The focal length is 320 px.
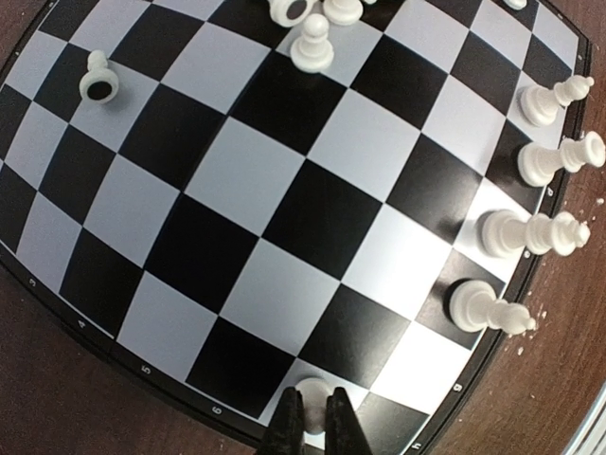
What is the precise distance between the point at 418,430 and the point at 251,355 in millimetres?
78

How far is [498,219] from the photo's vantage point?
106mm

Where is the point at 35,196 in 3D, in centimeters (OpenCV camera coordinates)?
(-11.8, -1.7, 10.0)

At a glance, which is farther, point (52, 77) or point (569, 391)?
point (569, 391)

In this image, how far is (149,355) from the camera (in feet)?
0.345

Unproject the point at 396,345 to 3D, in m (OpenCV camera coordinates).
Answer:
(0.031, 0.040, 0.111)

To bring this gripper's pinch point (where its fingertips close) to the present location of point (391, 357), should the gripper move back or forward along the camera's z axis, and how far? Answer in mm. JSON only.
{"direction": "forward", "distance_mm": 18}

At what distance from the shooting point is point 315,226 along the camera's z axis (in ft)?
0.356

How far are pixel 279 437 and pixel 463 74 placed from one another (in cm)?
14.4

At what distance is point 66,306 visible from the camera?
0.102 m

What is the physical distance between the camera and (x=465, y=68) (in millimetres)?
112

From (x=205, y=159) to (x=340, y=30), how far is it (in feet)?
0.239

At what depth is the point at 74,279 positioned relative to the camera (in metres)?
0.102

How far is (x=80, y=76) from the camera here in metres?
0.100

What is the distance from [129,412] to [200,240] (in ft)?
0.320

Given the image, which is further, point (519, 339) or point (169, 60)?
point (519, 339)

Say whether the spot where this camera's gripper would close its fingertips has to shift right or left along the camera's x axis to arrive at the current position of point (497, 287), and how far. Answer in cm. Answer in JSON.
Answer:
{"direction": "right", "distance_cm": 7.4}

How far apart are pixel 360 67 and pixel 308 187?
0.167 feet

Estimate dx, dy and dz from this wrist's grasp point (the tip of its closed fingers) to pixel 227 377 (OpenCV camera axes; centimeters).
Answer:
(-3.2, -0.1, 1.4)

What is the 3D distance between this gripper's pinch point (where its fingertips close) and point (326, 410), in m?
0.006

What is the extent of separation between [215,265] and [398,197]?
0.068 metres

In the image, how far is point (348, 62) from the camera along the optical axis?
108 mm

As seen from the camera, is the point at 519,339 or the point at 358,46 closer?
the point at 358,46

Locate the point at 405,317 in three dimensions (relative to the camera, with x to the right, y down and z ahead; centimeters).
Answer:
(3.4, 3.0, 11.1)

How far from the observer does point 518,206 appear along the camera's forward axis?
0.114 meters
